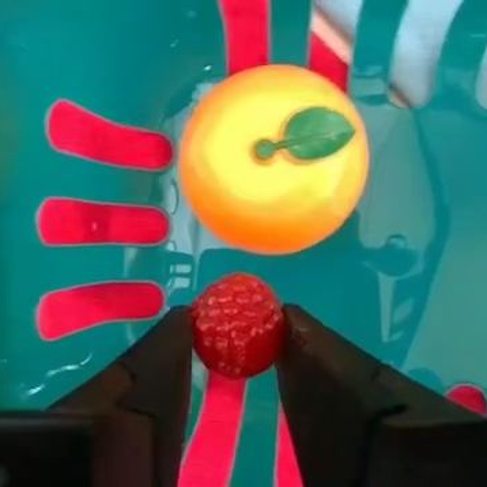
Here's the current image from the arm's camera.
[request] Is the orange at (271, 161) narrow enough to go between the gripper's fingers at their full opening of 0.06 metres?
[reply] Yes
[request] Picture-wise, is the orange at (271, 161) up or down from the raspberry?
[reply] Up
